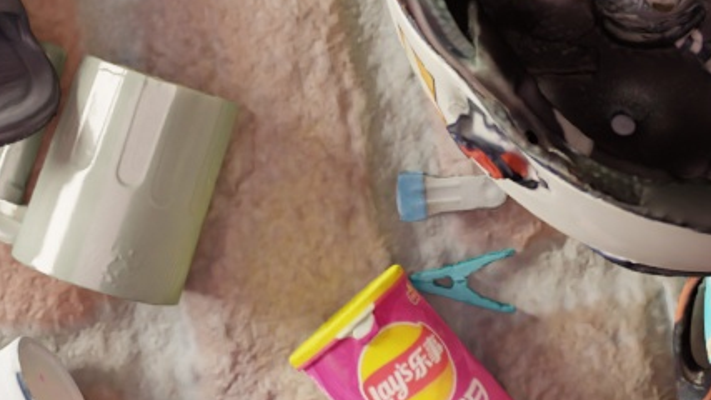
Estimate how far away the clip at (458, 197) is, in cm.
77.0
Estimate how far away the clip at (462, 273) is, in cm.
77.3
